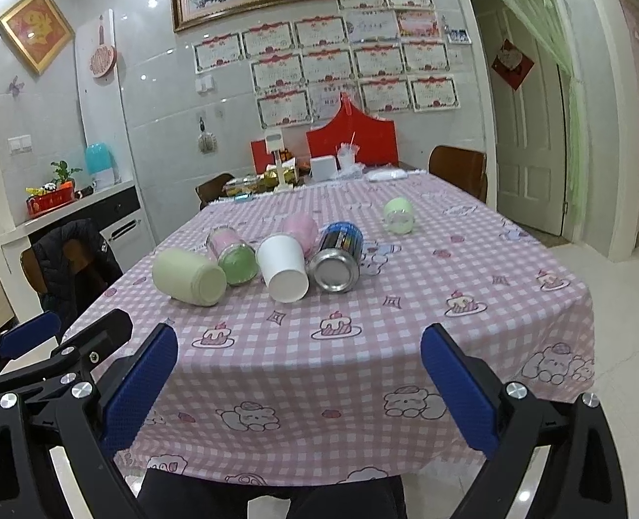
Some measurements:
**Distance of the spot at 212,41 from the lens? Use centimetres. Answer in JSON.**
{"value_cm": 128.3}

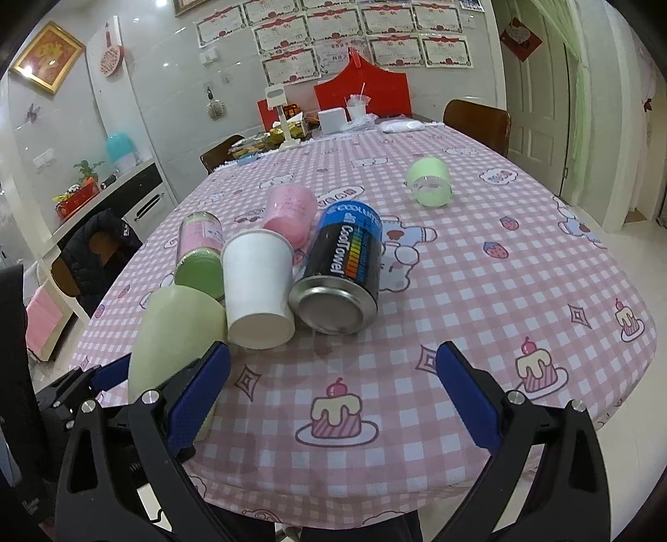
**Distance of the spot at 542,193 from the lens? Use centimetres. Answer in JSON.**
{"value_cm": 30.5}

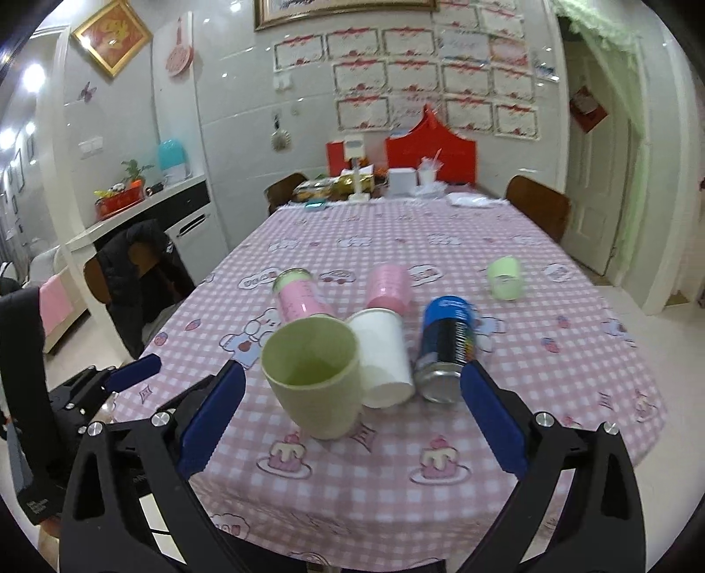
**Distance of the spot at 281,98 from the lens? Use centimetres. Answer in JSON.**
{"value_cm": 115.9}

